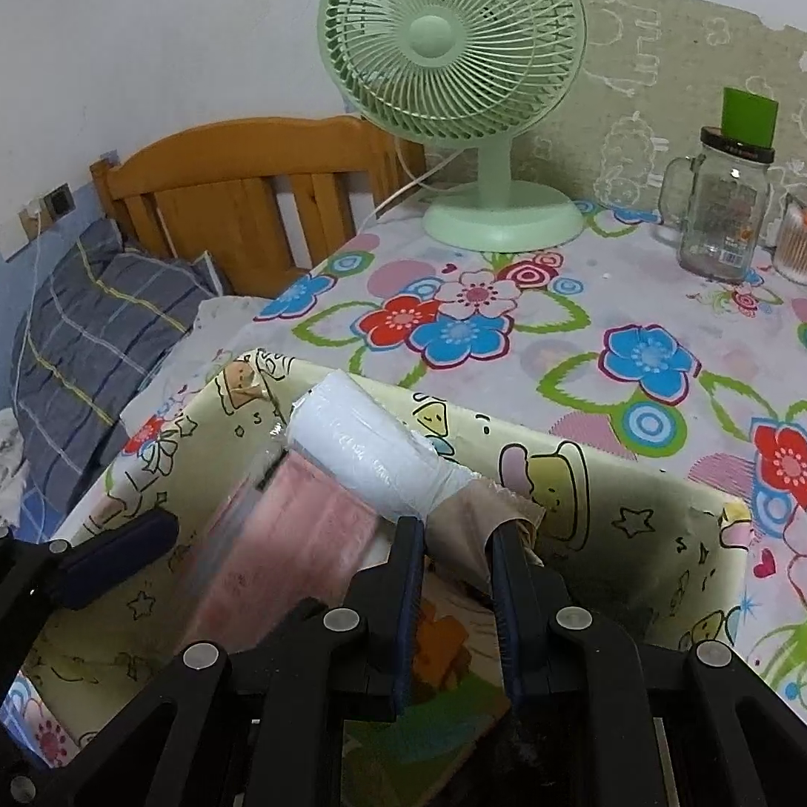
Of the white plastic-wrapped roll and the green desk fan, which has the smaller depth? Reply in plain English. The white plastic-wrapped roll, I think.
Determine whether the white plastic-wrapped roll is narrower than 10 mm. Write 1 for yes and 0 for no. 0
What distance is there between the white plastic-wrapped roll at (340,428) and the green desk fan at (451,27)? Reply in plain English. Somewhere around 293 mm.
